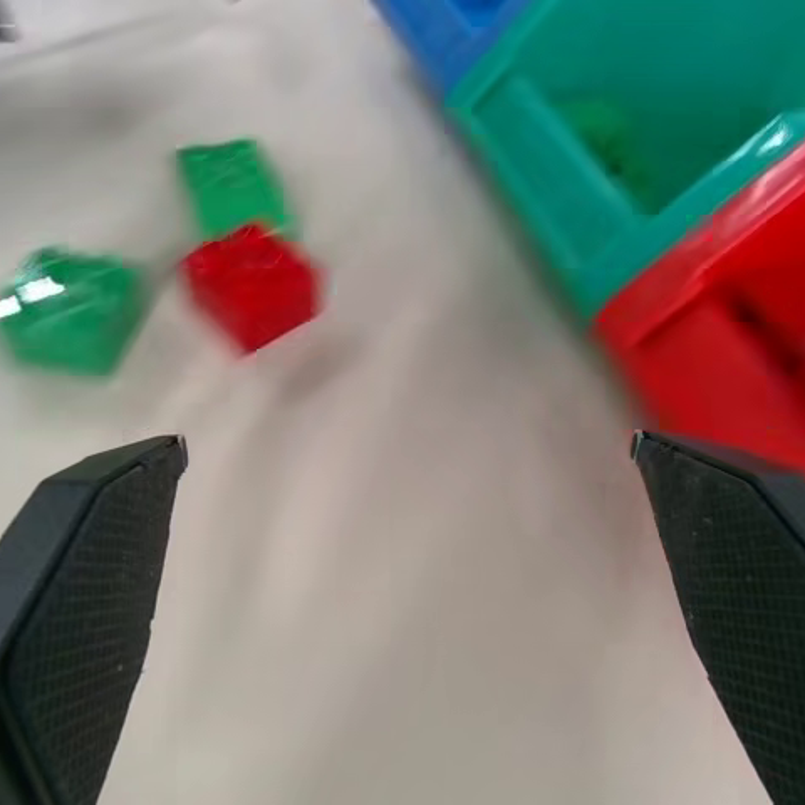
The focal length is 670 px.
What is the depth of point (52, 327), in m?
0.18
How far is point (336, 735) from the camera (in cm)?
14.1
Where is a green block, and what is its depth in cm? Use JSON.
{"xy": [232, 183], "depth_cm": 23.6}
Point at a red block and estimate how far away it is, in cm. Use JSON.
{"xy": [250, 280], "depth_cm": 19.7}
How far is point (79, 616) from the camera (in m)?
0.07
